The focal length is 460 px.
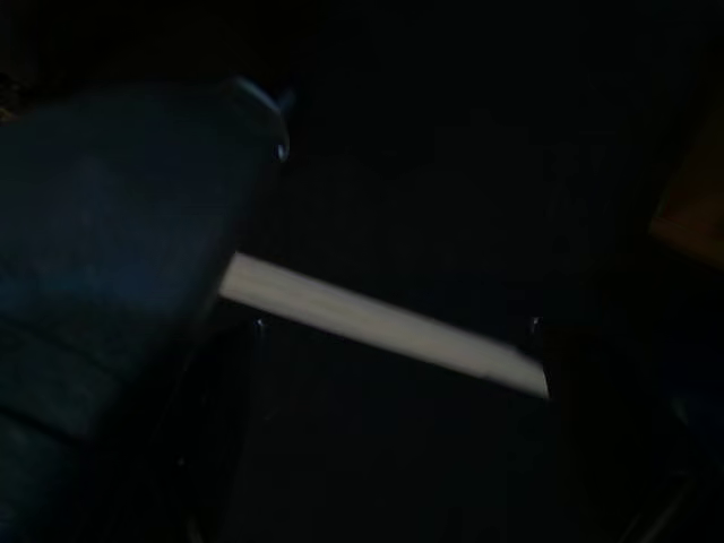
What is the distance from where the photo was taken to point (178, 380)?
80 mm

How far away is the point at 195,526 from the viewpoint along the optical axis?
0.072m

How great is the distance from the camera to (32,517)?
0.095m

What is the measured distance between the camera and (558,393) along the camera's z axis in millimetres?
106

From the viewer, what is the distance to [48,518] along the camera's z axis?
3.77 inches
